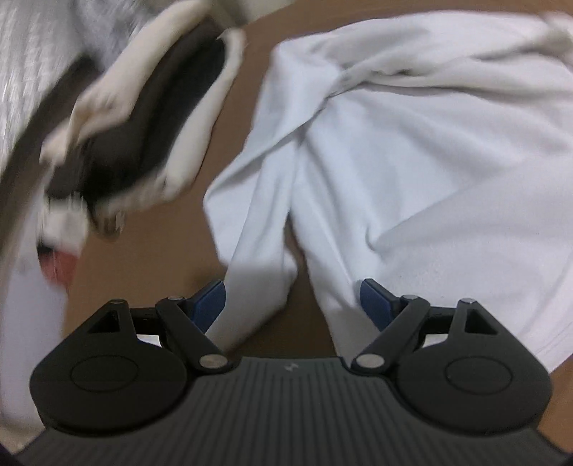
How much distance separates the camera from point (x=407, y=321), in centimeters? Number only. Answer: 8.1
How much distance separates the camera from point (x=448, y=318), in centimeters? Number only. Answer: 8.5
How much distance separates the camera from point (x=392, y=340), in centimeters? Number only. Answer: 7.1
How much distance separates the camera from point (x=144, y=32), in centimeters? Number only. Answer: 23.4
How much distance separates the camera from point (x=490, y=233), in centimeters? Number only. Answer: 11.6
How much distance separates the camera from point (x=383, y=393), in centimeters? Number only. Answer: 5.0
